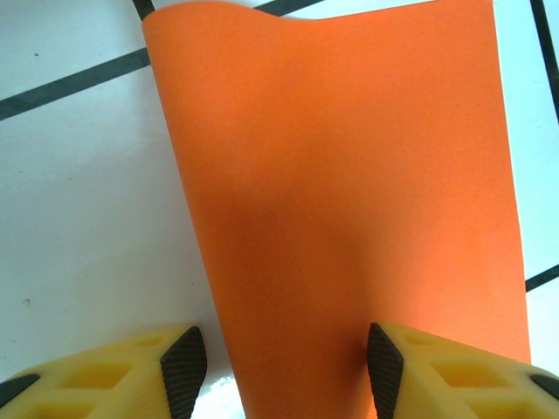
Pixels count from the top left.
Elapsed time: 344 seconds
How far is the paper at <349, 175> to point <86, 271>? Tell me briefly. Just about 7.0 cm.
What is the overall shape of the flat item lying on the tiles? Roughly rectangular
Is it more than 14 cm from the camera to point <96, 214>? No.
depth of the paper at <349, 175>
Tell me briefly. Depth: 8.9 cm.
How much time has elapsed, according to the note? 344 seconds
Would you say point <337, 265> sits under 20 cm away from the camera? Yes.
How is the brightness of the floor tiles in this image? The tiles look bright, with a strong glare spot near the bottom edge.
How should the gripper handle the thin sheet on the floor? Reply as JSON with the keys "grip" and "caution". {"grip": "pinch gently at a raised or curled edge", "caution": "avoid creasing or tearing it"}
